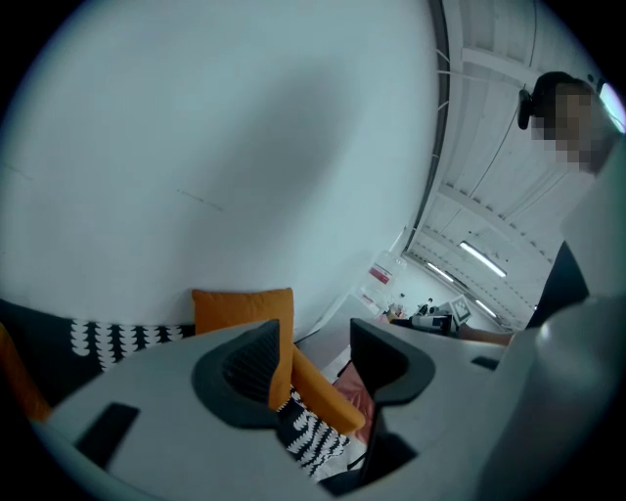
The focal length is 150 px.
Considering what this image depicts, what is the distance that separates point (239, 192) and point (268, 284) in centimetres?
33.8

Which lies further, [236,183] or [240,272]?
[240,272]

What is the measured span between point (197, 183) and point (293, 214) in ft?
0.848

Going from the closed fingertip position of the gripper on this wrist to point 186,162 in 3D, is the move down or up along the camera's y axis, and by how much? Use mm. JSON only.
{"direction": "up", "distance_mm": 196}

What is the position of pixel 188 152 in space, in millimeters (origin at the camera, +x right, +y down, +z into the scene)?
(-202, -158, 171)

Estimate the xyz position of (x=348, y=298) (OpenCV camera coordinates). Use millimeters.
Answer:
(296, 411, 1174)

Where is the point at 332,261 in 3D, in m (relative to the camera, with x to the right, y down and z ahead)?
(0.104, 0.067, 0.802)

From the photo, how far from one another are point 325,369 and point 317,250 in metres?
1.207

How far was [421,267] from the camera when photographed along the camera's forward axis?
516.8 cm

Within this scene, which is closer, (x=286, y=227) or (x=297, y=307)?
(x=286, y=227)

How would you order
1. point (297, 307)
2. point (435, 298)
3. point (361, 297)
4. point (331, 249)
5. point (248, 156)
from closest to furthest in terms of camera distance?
1. point (248, 156)
2. point (331, 249)
3. point (297, 307)
4. point (361, 297)
5. point (435, 298)

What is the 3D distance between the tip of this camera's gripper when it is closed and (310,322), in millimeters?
1244

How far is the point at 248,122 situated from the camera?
209mm

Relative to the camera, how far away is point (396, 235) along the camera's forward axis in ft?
6.387

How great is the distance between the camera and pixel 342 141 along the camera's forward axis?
38.2cm

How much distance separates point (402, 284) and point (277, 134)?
21.304 ft

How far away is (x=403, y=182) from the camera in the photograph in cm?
98.4

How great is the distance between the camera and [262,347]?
2.84 inches

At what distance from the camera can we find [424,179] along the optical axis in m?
1.538

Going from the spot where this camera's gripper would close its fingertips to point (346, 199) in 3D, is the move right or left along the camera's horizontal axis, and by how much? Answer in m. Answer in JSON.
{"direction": "right", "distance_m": 0.127}

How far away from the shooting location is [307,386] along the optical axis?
20.91 inches

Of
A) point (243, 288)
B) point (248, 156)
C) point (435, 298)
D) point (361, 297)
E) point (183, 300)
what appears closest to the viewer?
point (248, 156)

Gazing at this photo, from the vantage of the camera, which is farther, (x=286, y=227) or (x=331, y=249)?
(x=331, y=249)

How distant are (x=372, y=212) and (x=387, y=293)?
27.50 inches

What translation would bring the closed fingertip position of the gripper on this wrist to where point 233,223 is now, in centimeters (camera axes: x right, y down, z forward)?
(-18.6, -11.1, 19.4)

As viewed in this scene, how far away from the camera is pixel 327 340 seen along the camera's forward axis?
3.820 feet

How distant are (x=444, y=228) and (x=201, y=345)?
4.013 metres
